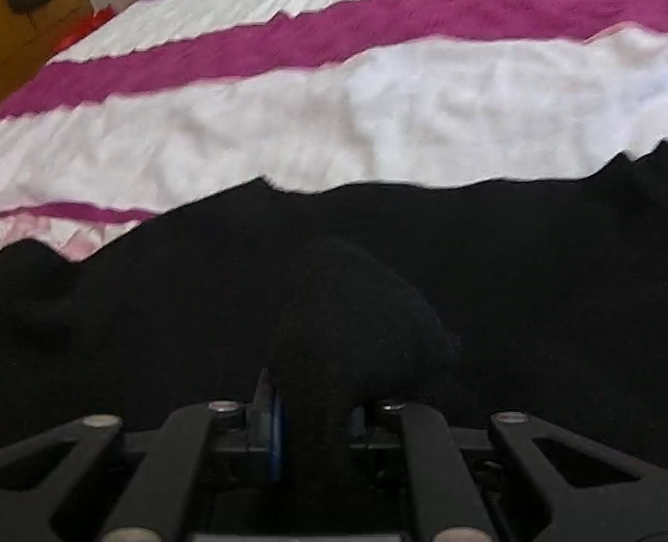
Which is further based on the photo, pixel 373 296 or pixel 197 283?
pixel 197 283

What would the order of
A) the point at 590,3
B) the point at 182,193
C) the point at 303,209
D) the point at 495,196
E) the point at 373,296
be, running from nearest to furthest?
the point at 373,296
the point at 495,196
the point at 303,209
the point at 182,193
the point at 590,3

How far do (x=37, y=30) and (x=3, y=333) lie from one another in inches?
89.70

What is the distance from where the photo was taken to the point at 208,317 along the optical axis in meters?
0.27

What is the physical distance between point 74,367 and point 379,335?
0.20 meters

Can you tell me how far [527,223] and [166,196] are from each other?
246 mm

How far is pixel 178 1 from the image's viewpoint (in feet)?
3.06

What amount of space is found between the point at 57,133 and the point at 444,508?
60.9 cm

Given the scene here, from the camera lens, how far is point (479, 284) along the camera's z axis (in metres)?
0.25

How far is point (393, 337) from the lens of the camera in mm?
125

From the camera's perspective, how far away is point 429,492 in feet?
0.22

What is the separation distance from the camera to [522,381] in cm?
20.5

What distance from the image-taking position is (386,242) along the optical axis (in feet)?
0.92

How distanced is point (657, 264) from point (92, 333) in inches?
10.95

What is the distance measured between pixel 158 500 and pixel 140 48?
2.677 ft

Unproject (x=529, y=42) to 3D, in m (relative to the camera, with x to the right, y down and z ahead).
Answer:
(0.153, -0.174, 0.394)

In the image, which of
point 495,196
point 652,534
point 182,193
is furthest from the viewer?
point 182,193

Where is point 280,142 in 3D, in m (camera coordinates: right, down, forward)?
(-0.037, -0.090, 0.388)

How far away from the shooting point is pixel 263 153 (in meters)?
0.39

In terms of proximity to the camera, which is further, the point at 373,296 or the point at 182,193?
the point at 182,193

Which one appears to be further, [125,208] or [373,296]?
[125,208]

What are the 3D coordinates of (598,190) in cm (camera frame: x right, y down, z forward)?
(13.7, -4.0, 26.8)

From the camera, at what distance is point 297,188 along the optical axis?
348 millimetres
